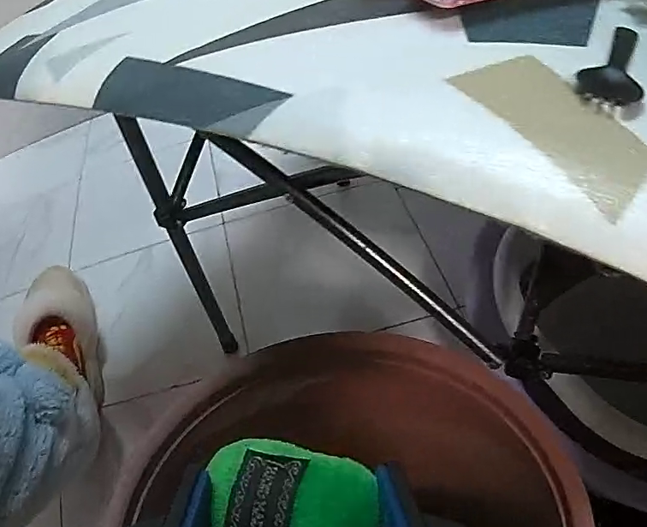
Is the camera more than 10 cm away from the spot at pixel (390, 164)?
yes
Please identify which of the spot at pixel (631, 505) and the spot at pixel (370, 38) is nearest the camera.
It's the spot at pixel (370, 38).
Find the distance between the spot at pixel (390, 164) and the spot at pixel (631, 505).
My estimate is 38.2 cm.
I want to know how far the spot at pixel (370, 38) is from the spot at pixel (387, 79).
It comes to 4.2 cm.
